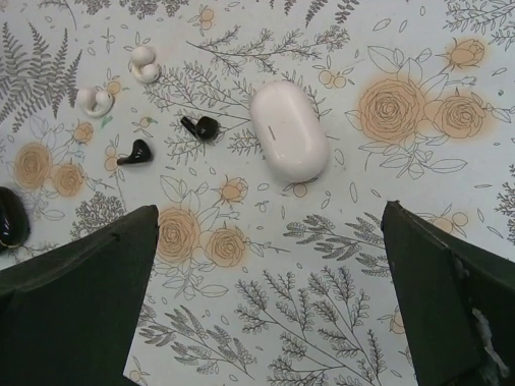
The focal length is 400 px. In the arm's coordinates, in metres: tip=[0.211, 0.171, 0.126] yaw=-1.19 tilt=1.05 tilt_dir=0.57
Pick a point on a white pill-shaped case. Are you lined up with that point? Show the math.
White pill-shaped case: pixel (289, 130)
Going straight down, the gripper lands at: (326, 218)
Gap right in the image ≈ -0.017 m
Gap up in the image ≈ 0.052 m
Image right, in the arm's axes = (cos(yaw), sin(yaw)) = (cos(-1.19), sin(-1.19)) = (0.372, -0.928)
Image up, in the arm's axes = (-sin(yaw), cos(yaw)) = (0.928, 0.372)
Move = gap right · image right + gap up · image up = -0.017 · (0.372, -0.928) + 0.052 · (0.928, 0.372) = (0.042, 0.035) m
Target = tip + move = (0.211, 0.171) + (0.042, 0.035) = (0.253, 0.206) m
Distance to move = √(0.042² + 0.035²) = 0.055 m
Lined up (within 0.02 m)? 0.055 ≥ 0.02, so no
